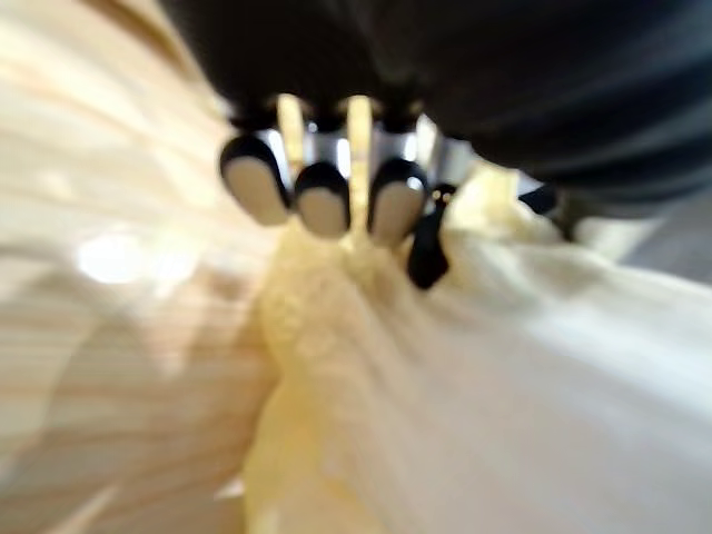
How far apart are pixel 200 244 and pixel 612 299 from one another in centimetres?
16.9

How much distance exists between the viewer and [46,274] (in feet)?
0.395

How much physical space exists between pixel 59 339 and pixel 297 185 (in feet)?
0.356

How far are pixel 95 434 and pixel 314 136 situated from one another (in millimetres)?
140

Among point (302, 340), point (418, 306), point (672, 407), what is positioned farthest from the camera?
point (302, 340)

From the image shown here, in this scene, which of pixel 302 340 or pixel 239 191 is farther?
pixel 302 340

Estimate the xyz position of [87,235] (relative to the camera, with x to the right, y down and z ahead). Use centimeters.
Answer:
(-10.9, -1.6, 13.1)

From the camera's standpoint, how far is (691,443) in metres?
0.090

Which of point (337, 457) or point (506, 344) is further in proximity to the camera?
point (337, 457)

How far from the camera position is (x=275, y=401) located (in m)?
0.184

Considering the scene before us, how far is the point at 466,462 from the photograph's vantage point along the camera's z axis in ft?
0.285

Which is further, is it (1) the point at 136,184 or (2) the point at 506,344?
(1) the point at 136,184

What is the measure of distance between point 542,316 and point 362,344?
0.191 feet

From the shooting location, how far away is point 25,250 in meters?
0.116

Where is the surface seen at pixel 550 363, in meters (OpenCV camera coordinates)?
(0.047, 0.022, 0.086)

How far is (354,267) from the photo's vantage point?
16.4cm

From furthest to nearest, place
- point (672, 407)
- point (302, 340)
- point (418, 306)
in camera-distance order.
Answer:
point (302, 340), point (418, 306), point (672, 407)

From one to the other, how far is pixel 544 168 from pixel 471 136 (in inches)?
0.60

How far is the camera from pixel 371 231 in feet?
0.316

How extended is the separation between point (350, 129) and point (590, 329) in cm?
15.3

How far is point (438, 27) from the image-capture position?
41 millimetres

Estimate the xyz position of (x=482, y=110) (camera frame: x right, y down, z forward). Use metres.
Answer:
(0.017, -0.025, 0.050)

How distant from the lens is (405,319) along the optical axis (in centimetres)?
10.8
